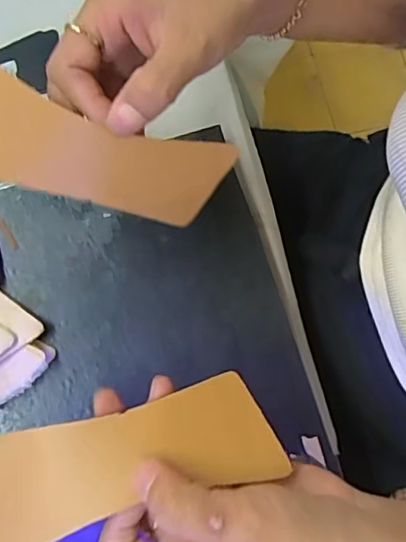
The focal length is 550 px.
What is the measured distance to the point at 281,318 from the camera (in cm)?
37.8

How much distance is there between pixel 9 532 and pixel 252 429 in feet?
0.38

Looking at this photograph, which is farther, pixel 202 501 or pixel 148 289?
pixel 148 289

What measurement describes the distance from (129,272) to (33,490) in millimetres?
163

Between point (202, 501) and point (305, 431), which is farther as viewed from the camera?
point (305, 431)

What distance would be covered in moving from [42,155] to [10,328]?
144 millimetres

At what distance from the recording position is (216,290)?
37.5 cm

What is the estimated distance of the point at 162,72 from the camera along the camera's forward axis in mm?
235

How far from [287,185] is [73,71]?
0.33m

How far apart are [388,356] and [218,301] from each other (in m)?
0.14

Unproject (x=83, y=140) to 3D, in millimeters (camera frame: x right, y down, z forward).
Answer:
(-56, -61, 252)

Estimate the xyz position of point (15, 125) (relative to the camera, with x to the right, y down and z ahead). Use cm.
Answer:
(-8.7, -6.7, 24.7)

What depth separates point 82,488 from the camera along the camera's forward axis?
0.24 metres

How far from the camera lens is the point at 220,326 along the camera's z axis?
37.1 cm

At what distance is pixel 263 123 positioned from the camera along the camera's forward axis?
0.64 meters

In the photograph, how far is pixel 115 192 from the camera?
270mm

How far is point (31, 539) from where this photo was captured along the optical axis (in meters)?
0.24

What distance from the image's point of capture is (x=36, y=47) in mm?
419

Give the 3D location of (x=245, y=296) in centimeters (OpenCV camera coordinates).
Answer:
(2.8, 1.6, 37.6)
